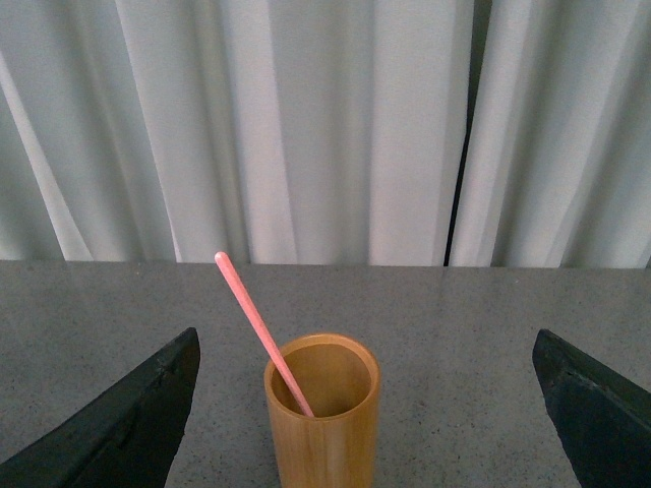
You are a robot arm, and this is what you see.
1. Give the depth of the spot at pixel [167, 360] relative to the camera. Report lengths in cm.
8.4cm.
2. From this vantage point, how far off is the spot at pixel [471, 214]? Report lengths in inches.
23.4in.
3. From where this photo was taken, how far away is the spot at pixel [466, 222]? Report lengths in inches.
23.8in.
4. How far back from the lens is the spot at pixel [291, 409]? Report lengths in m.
0.292m.
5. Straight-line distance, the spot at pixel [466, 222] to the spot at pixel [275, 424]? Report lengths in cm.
44.6cm.
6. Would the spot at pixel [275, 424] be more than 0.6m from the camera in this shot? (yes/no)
No.
